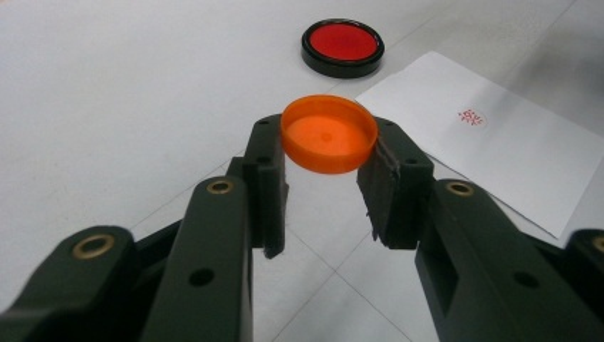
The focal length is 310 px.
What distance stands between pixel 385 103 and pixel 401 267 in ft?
0.409

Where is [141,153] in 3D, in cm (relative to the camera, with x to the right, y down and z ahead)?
(-10.0, -1.1, 19.2)

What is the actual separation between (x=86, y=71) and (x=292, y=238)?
208mm

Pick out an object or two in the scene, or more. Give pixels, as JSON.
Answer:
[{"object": "orange cap", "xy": [328, 133]}]

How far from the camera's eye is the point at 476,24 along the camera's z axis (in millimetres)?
311

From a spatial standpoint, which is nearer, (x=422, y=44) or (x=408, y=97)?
(x=408, y=97)

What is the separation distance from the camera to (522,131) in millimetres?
222

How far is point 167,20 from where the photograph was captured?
0.932ft

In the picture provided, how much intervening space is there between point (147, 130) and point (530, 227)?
0.242 metres

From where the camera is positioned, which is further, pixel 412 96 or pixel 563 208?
pixel 412 96

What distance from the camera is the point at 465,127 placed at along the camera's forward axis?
0.221 meters

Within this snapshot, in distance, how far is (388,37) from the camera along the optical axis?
0.286 meters

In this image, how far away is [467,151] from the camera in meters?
0.208

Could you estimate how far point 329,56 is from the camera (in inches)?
9.60

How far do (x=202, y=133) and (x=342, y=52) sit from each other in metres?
0.129

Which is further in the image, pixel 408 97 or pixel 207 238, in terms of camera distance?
pixel 408 97

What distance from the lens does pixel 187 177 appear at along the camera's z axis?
0.184 m

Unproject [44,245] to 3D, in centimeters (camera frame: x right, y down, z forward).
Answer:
(-12.9, 3.7, 15.4)
